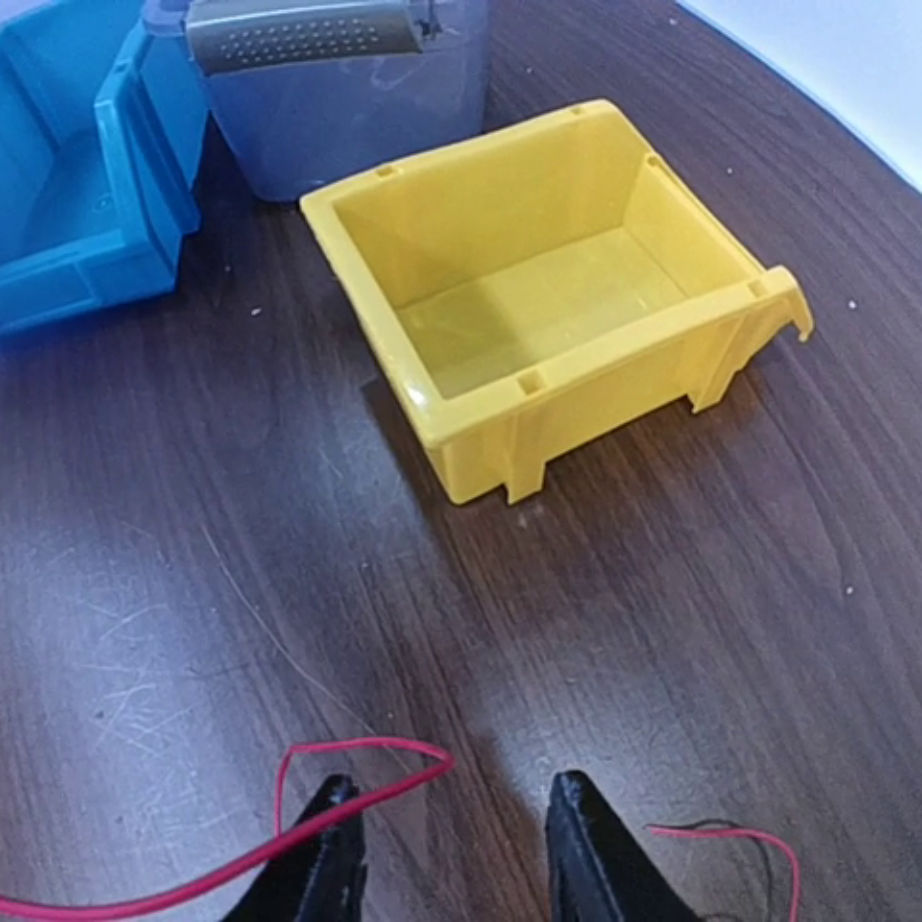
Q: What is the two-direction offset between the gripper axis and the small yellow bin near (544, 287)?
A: Move 4.4 centimetres right and 4.1 centimetres up.
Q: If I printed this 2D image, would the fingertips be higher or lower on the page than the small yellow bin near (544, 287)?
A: The fingertips are lower in the 2D image.
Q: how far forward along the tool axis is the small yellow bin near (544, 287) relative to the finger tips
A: Estimated 24.1 centimetres.
